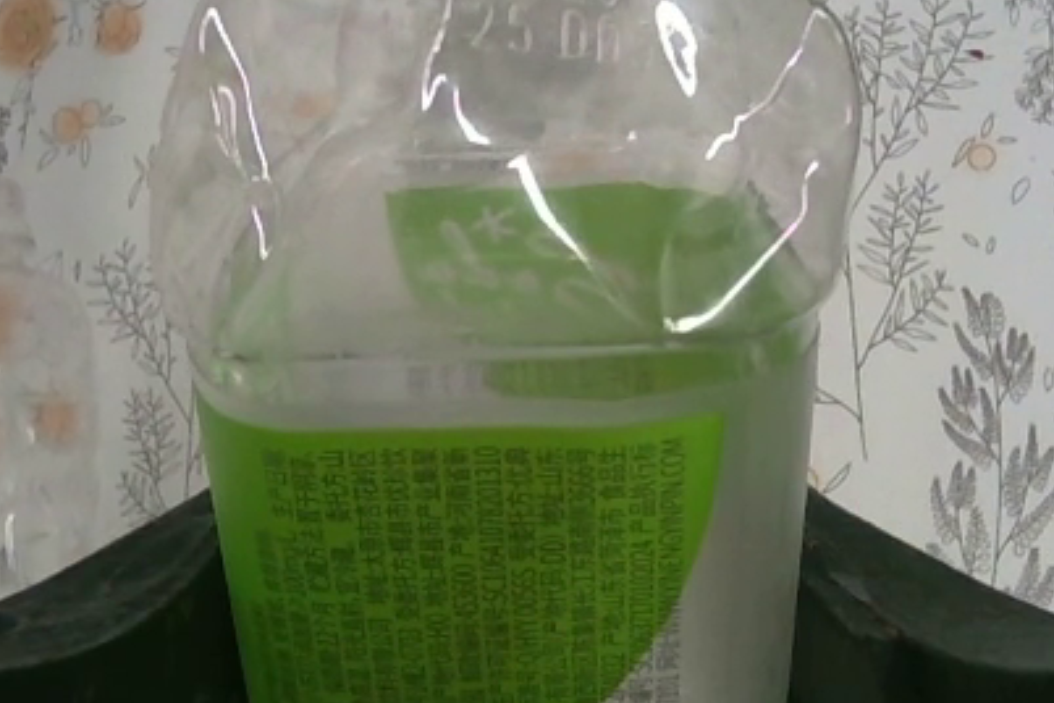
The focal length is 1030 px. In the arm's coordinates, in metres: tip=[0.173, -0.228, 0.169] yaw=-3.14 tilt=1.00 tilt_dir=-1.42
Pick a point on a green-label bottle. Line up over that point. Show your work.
Green-label bottle: at (499, 675)
Where the gripper would land: (523, 438)
Gap right in the image ≈ 0.015 m (as if seen from straight overhead; perspective puts the point's pixel left of the landing spot)
Gap up in the image ≈ -0.017 m
Image right, in the arm's axes = (cos(yaw), sin(yaw)) = (cos(-3.14), sin(-3.14)) = (-1.000, -0.002)
Image up, in the arm's axes = (-sin(yaw), cos(yaw)) = (0.002, -1.000)
Move = gap right * image right + gap up * image up = 0.015 * (-1.000, -0.002) + (-0.017) * (0.002, -1.000) = (-0.015, 0.017) m
New position = tip + move = (0.173, -0.228) + (-0.015, 0.017) = (0.158, -0.211) m
Distance to move = sqrt((-0.015)^2 + 0.017^2) = 0.023 m
Lined up before the move (within 0.02 m)? 0.023 >= 0.02, so no
